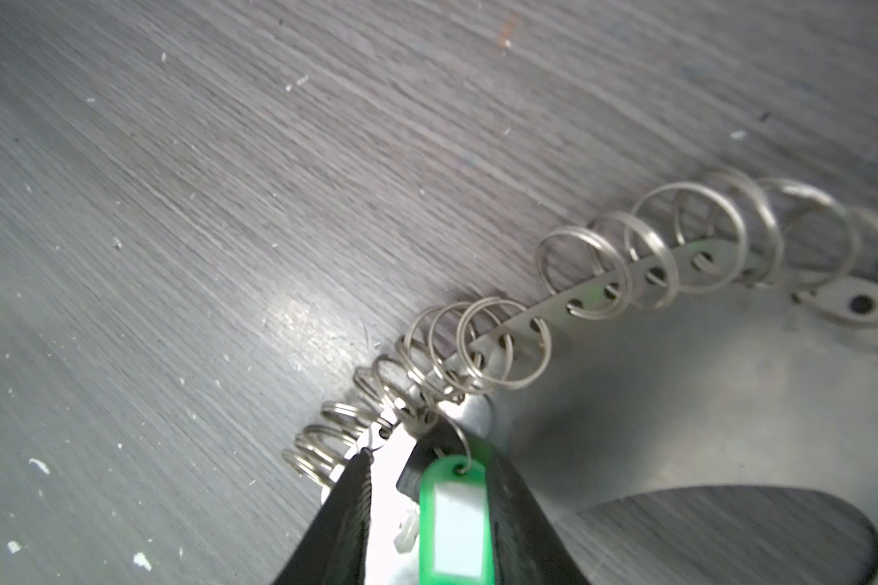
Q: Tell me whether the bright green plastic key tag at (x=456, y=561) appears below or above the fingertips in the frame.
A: below
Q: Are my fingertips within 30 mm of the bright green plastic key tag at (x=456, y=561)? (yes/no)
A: yes
